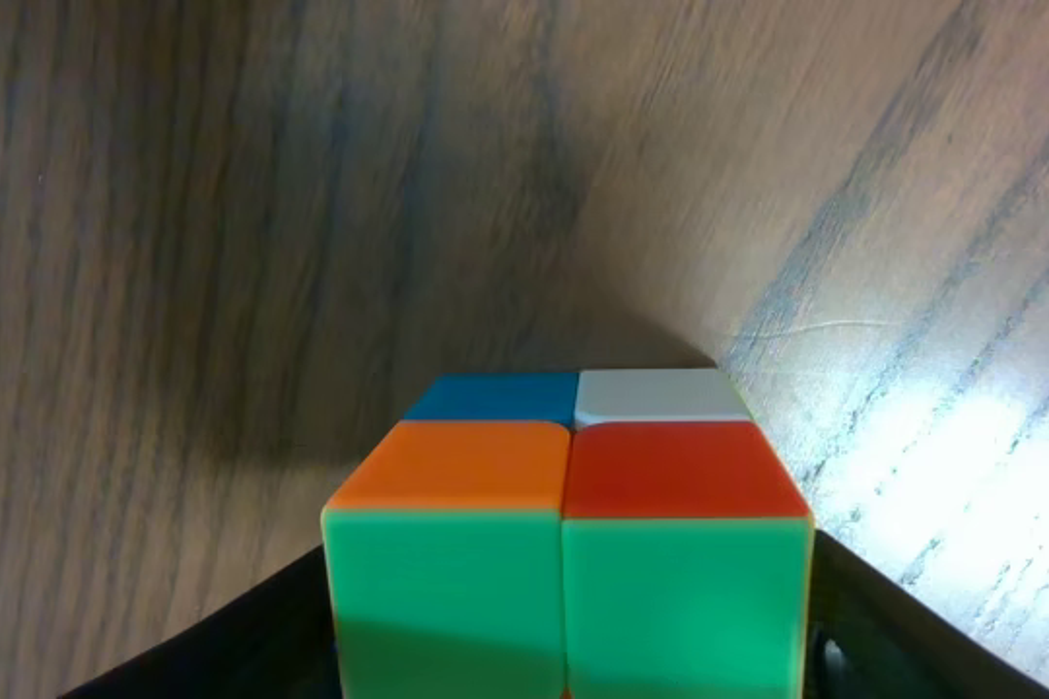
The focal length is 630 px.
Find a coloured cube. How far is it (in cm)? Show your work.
Pixel: (441, 515)
Endpoints: (327, 560), (558, 560)
Size in pixels = 558 - 327 = 231 px
Physical size ~ 2.4 cm
Distance = focal length * physical size / size in pixels = 630 * 2.4 / 231 = 6.5 cm
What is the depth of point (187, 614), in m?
0.127
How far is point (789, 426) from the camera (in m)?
0.111
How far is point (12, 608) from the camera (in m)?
0.128
